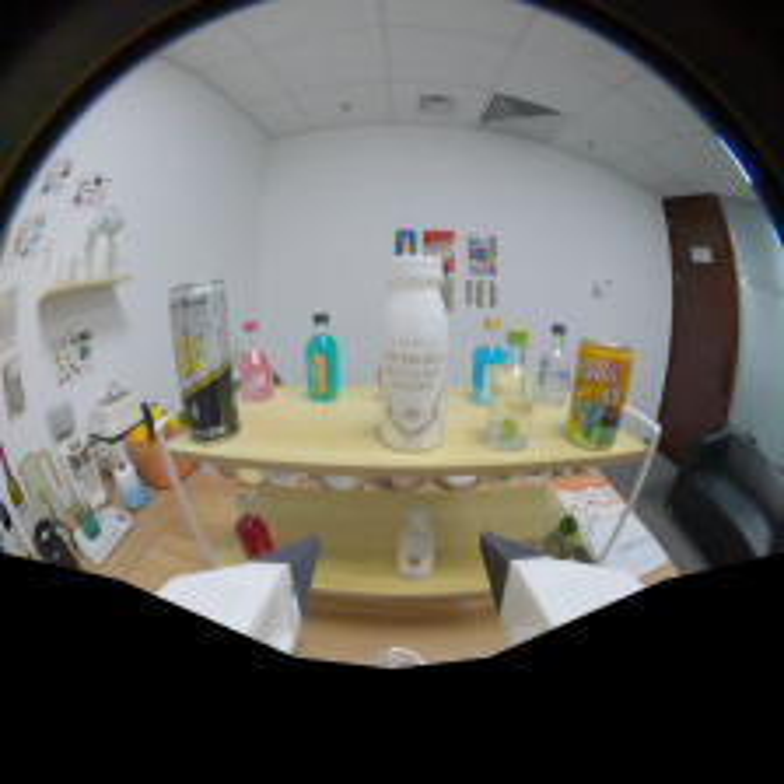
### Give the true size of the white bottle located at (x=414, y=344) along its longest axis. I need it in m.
around 0.145 m

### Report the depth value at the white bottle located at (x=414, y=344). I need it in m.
around 0.214 m

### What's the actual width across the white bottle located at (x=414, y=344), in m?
around 0.046 m

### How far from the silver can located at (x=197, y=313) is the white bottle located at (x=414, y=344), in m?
around 0.176 m

